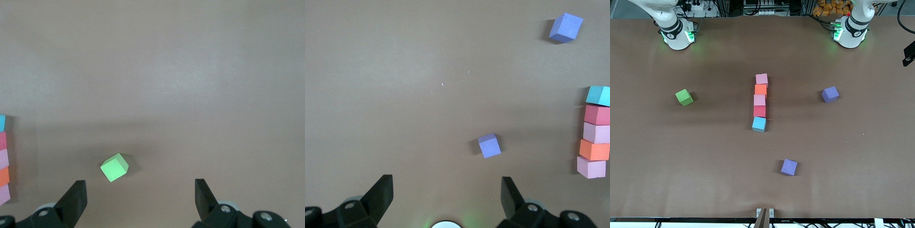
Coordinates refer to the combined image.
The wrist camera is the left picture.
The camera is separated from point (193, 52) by five hundred ninety-six millimetres.
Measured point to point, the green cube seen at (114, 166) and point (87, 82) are two hundred ninety-one millimetres apart.
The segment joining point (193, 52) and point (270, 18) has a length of two hundred sixty-four millimetres.
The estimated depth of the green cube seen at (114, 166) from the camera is five hundred seventy-four millimetres.
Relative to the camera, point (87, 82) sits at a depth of six hundred eleven millimetres.
